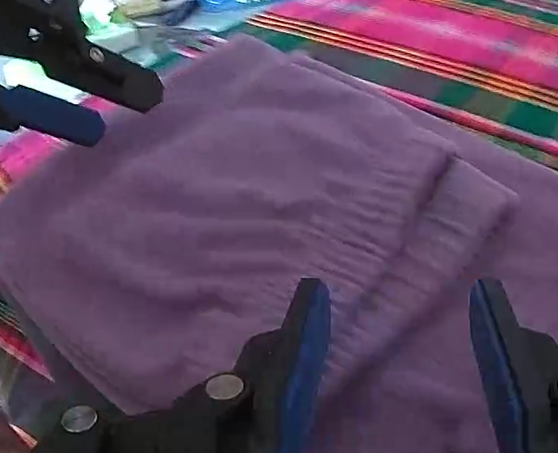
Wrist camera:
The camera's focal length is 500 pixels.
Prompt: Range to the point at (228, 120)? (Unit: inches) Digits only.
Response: 10.1

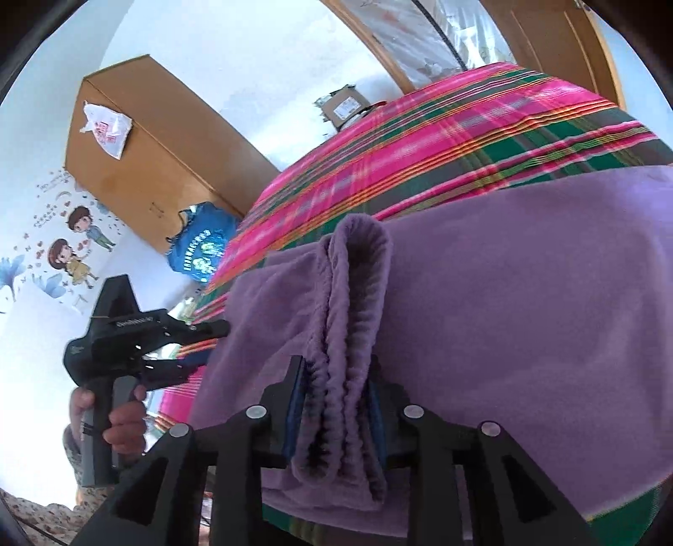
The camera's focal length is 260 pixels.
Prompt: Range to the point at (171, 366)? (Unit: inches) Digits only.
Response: 9.4

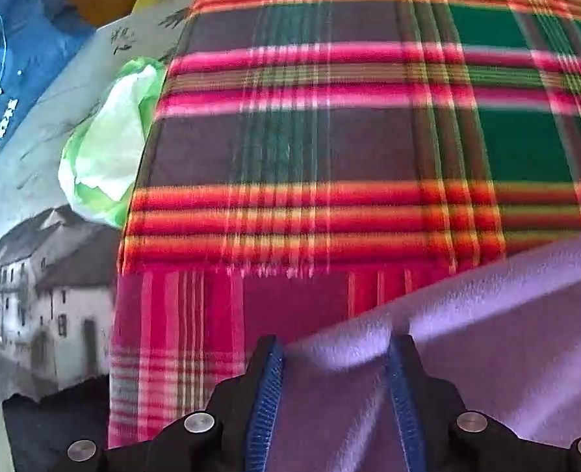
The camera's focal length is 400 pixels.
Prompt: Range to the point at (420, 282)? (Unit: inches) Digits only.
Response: 5.1

